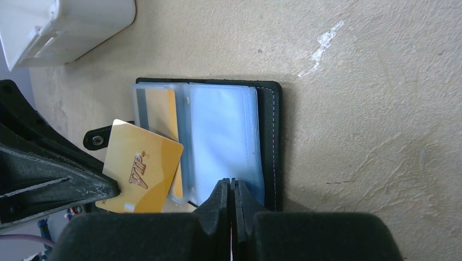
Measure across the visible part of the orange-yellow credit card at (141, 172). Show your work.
Real size ~ 5.4 cm
Edge pixels: (105, 162), (171, 182)
Size in the image = sqrt((171 - 105)**2 + (182 - 162)**2) = 69 px
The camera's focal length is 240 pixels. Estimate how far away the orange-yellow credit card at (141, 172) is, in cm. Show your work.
Depth = focal length * real size / size in the image = 240 * 5.4 / 69 = 18.8 cm
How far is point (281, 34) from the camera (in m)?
0.122
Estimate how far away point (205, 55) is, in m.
0.160
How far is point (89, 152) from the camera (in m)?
0.364
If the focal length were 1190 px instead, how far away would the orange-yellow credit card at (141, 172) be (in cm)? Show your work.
Depth = focal length * real size / size in the image = 1190 * 5.4 / 69 = 93.1 cm
